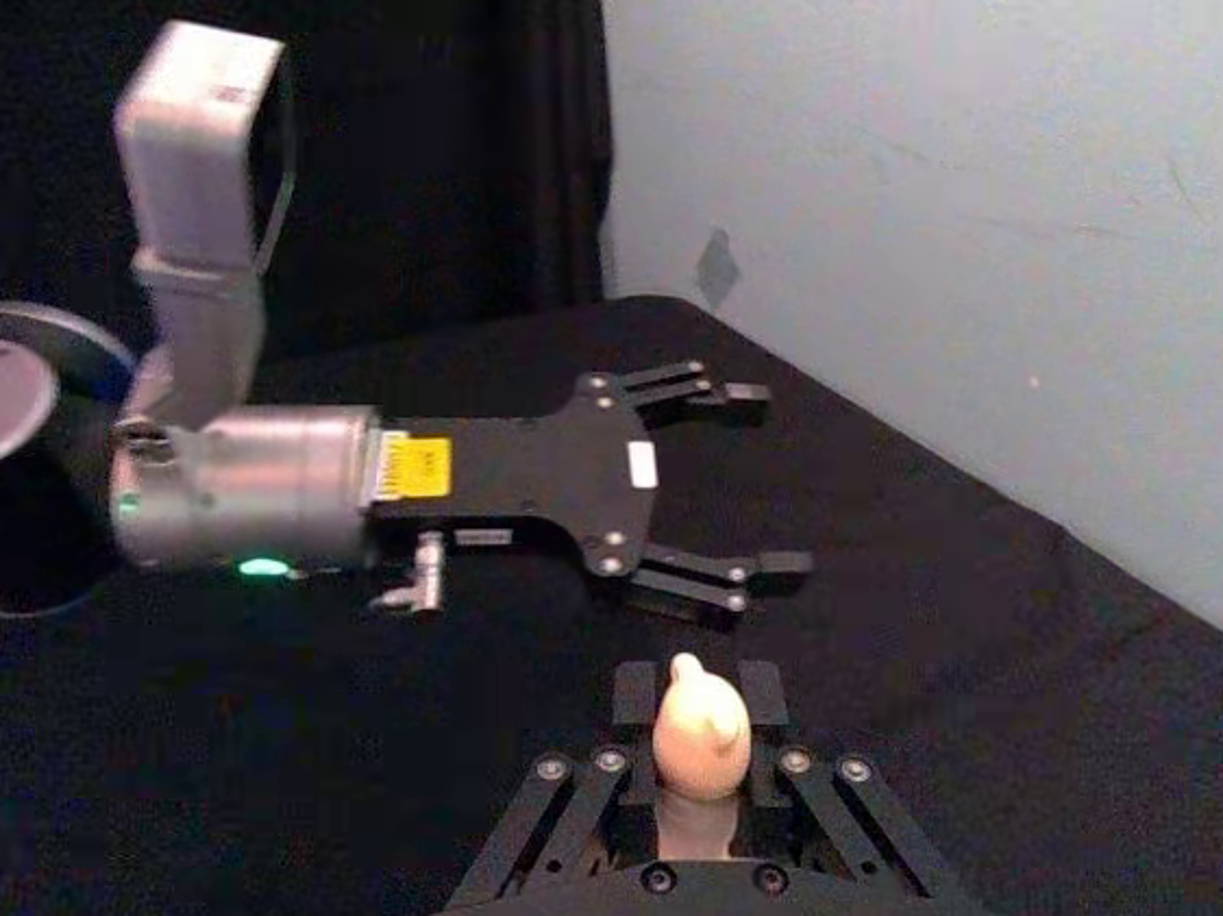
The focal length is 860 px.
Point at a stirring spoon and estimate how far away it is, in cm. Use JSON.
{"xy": [701, 732], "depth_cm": 13.6}
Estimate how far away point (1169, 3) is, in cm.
37.4
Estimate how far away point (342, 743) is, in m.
0.353
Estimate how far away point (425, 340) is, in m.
0.739
